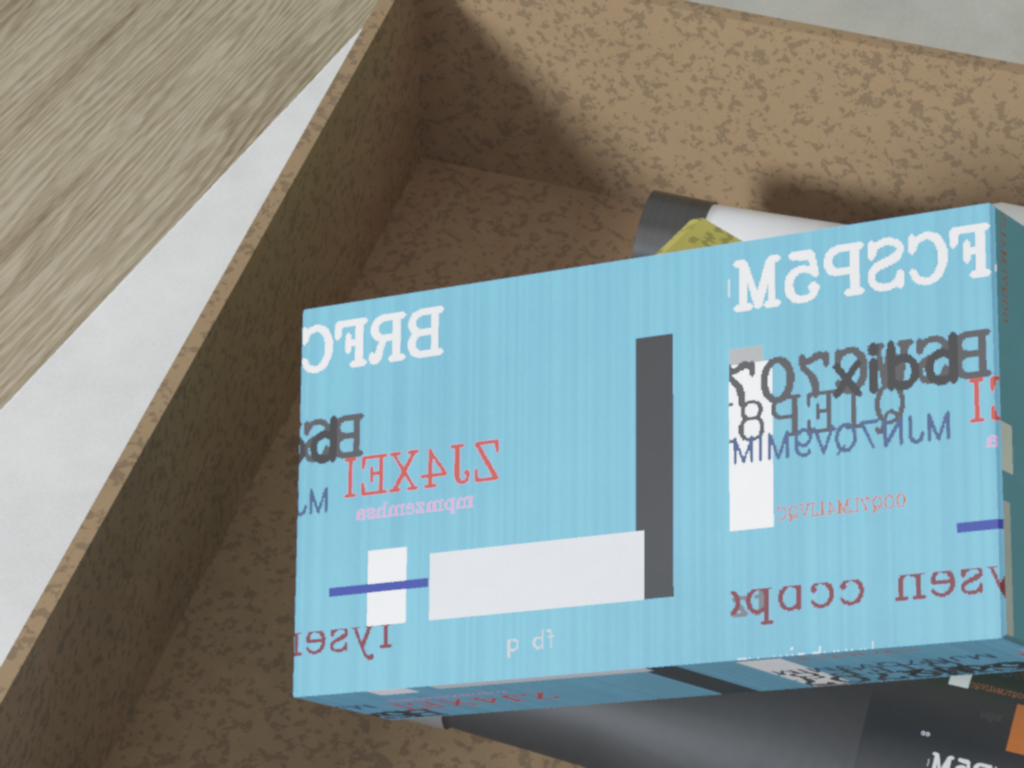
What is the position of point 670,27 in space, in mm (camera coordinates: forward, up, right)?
(902, 99, 44)

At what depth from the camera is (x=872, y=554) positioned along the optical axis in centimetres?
64.6

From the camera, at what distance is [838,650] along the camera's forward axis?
645 millimetres

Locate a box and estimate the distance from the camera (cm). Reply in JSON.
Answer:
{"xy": [669, 475], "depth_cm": 67.4}

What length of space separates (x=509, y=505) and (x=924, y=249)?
0.106 meters

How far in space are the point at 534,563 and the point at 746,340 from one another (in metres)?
0.066

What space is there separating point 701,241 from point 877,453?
0.171 m

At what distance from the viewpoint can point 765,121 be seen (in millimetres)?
914

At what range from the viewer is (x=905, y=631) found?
0.639 meters

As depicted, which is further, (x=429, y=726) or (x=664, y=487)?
(x=429, y=726)

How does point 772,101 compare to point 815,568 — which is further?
point 772,101

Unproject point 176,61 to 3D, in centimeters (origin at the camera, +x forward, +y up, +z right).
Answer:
(238.8, 23.7, -24.6)

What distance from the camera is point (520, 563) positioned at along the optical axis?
68.8 centimetres

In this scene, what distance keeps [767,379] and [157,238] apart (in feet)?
5.279

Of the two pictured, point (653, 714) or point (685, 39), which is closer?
point (653, 714)

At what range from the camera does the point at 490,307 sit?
2.317 ft

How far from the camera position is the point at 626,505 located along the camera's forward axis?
67.8cm

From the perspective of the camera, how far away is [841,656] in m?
0.651
